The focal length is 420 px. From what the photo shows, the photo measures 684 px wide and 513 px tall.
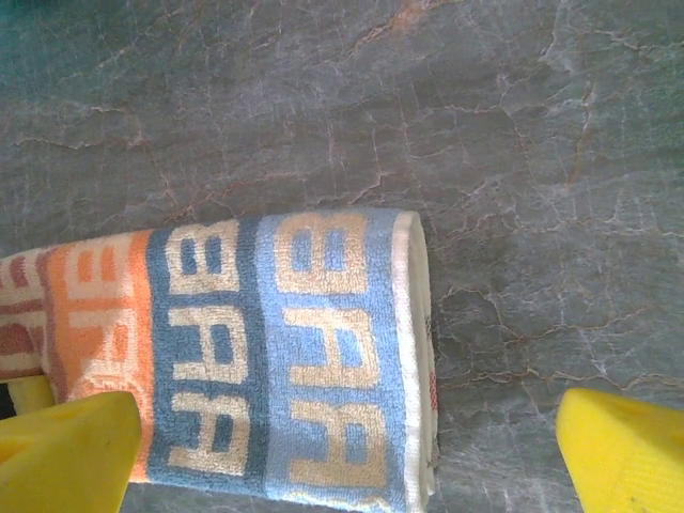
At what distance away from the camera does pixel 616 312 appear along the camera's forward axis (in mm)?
158

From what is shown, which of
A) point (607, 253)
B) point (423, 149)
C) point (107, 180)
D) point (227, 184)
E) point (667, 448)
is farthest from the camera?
point (107, 180)

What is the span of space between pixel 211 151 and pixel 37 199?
127 millimetres

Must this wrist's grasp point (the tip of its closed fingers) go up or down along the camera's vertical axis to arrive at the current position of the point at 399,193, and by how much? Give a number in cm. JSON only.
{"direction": "up", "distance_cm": 6.1}

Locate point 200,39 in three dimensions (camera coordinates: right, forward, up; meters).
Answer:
(-0.077, 0.219, 0.113)

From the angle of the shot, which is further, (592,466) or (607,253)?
(607,253)

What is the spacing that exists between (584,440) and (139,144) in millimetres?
240

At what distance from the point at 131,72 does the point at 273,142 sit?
101 millimetres

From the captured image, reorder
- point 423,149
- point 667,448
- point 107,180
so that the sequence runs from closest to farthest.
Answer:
point 667,448, point 423,149, point 107,180

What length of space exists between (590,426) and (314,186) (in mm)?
147

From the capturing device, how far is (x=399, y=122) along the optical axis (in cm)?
18.6

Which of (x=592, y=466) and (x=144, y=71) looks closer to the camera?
(x=592, y=466)

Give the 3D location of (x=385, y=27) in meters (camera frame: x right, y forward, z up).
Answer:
(0.018, 0.189, 0.103)

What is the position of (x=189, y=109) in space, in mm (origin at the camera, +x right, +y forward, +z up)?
(-83, 221, 76)

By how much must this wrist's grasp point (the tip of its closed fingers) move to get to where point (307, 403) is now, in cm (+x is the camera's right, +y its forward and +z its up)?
(-1.5, 6.0, -2.0)

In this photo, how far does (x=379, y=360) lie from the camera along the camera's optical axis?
145 mm

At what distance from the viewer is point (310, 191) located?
0.20m

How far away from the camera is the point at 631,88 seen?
158mm

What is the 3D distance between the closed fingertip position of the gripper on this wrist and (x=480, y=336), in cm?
9.7

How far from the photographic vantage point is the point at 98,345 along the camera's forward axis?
208 mm

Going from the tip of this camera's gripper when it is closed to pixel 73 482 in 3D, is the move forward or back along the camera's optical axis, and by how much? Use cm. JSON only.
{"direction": "back", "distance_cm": 2.1}

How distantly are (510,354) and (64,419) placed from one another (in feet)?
0.50

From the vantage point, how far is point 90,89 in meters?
0.24

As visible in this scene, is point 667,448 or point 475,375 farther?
point 475,375

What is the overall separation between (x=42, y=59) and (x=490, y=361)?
1.011ft

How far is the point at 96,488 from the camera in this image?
0.260 feet

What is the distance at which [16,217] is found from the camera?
0.851ft
